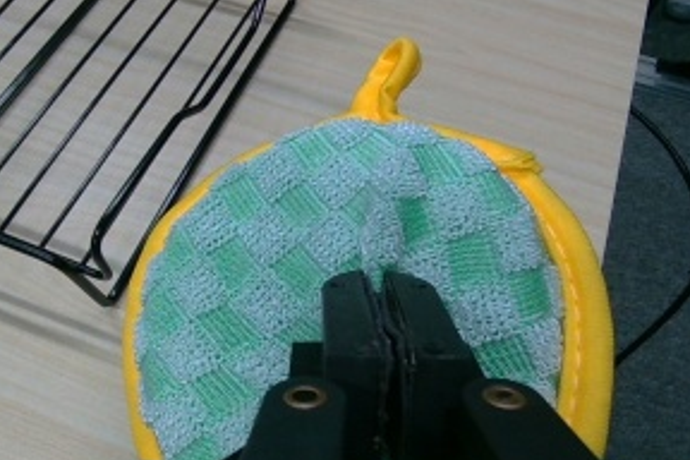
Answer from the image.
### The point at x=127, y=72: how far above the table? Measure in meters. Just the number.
0.000

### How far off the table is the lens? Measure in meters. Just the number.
0.200

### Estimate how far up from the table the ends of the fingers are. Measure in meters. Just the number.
0.095

